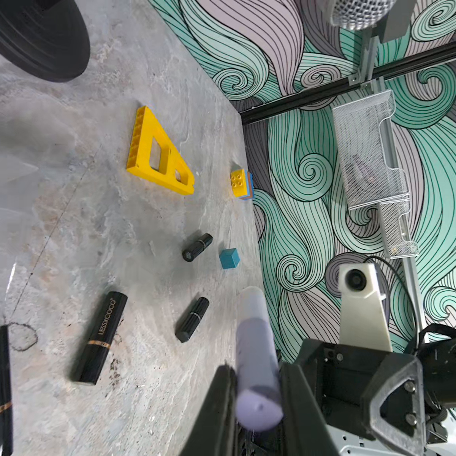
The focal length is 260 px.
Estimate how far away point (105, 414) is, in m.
0.250
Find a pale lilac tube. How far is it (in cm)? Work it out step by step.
Location: (257, 356)
Endpoints: (236, 361), (276, 357)
Size in pixels = √((276 - 236)² + (361 - 357)²) = 40 px
Real size ≈ 1.3 cm
Depth = focal length × real size / size in pixels = 260 × 1.3 / 40 = 8.4 cm
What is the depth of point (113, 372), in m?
0.264
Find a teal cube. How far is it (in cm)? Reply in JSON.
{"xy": [228, 258], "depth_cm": 52.8}
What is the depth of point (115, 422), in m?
0.258
